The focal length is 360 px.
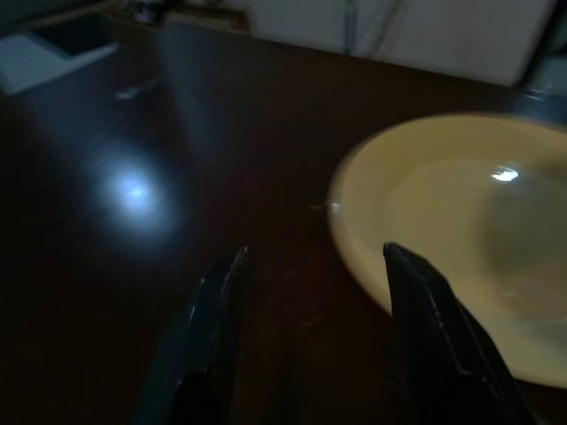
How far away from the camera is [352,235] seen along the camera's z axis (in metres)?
0.200

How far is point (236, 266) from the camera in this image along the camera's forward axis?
0.096m

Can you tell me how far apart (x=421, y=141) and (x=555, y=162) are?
0.088m

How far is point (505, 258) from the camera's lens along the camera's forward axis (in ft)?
0.675

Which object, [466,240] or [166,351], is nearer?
[166,351]

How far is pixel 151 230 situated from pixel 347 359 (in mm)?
157

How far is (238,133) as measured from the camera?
331mm

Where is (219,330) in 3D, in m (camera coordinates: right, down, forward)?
(-0.013, 0.023, 0.073)

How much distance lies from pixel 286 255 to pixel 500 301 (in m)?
0.118

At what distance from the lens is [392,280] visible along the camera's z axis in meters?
0.104

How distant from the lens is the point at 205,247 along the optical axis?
0.773 feet

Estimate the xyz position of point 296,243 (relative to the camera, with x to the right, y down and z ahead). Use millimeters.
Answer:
(8, 18, 228)

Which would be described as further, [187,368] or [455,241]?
[455,241]

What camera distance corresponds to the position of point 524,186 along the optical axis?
0.241 m

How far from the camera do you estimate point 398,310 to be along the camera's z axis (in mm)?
97

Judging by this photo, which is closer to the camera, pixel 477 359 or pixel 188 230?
pixel 477 359

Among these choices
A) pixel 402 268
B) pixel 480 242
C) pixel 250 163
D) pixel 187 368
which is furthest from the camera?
pixel 250 163

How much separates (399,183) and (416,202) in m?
0.018

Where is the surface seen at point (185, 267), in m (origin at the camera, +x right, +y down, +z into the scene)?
(-0.062, 0.033, 0.227)

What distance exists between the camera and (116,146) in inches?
13.28

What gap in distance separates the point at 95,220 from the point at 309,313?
17.5 cm

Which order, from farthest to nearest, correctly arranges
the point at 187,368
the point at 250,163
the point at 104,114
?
the point at 104,114 > the point at 250,163 > the point at 187,368

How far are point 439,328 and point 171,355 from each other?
53mm
